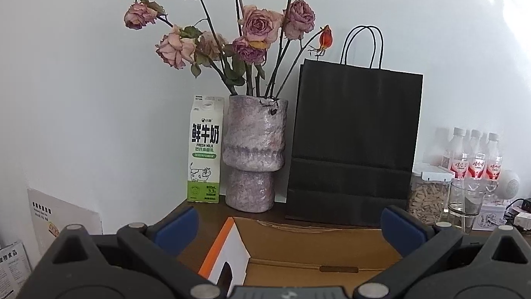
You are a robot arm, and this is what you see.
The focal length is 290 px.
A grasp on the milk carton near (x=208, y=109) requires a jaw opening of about 0.071 m.
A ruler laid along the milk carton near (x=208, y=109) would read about 0.234 m.
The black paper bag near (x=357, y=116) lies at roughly 0.572 m from the camera.
